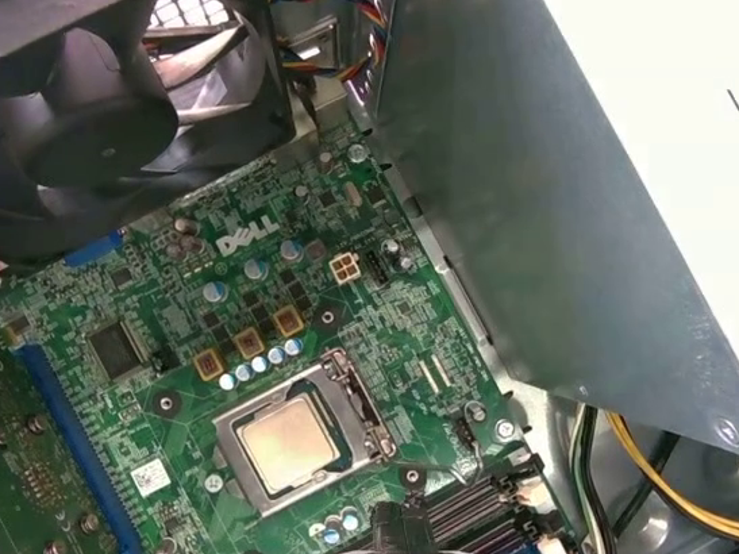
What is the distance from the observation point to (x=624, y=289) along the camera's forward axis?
11.0cm

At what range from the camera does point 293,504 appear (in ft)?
0.709

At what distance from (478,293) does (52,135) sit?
0.159 metres

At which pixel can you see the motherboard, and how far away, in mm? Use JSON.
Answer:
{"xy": [206, 361], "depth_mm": 213}

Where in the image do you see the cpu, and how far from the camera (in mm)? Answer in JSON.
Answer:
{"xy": [289, 443], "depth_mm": 213}

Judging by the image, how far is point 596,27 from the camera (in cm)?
9.0

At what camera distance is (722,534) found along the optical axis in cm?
17.8

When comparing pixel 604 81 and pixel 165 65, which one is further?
pixel 165 65

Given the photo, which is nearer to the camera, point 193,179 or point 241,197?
point 193,179

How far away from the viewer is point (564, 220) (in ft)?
0.399

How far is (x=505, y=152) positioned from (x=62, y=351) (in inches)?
7.49

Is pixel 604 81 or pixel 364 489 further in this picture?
pixel 364 489

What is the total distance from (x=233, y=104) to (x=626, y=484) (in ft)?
0.739

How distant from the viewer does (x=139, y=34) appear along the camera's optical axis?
0.110m

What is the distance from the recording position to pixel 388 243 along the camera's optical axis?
0.717 feet

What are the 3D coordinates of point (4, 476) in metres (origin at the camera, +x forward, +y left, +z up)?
(0.162, 0.114, -0.062)

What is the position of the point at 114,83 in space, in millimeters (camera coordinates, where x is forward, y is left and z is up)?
(114, 54, 41)

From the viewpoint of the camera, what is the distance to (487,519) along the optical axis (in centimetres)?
21.8

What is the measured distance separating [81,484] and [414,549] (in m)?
0.145
